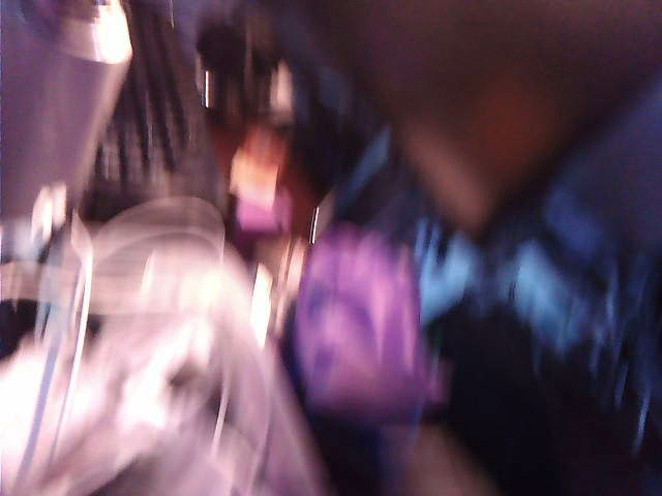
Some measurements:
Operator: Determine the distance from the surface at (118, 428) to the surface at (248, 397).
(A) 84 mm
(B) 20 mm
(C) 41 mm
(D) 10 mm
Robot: A
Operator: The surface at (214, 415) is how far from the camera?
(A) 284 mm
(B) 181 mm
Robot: A
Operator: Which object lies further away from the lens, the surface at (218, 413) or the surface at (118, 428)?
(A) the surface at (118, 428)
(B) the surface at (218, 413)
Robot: B
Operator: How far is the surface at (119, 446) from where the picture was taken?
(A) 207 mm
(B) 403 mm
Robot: A
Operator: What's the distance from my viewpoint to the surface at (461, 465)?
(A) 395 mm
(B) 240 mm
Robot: A
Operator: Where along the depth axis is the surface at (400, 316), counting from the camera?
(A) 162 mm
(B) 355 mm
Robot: B
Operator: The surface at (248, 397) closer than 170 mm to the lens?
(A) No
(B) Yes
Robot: A
